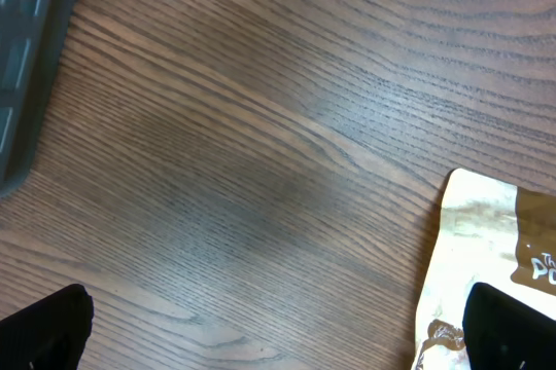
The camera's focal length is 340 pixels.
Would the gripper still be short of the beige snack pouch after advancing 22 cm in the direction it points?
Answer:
no
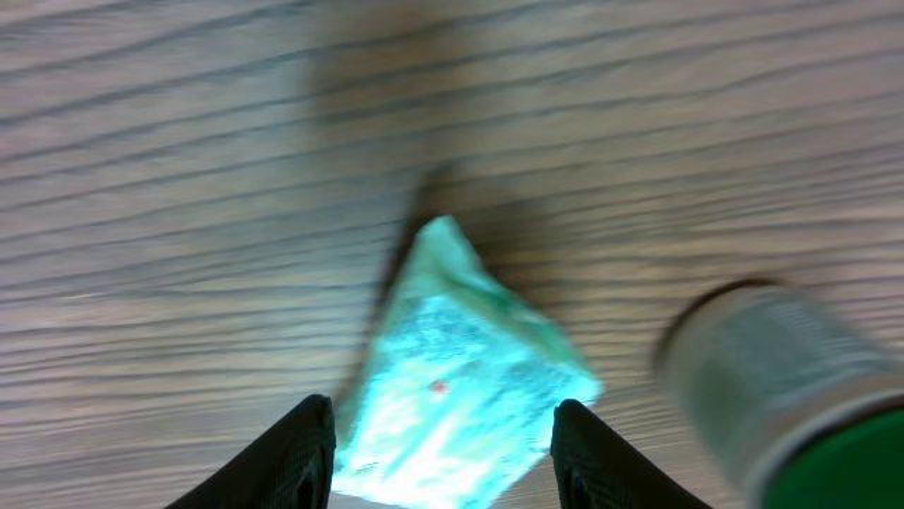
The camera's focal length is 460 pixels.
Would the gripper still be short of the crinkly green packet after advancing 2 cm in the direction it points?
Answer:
yes
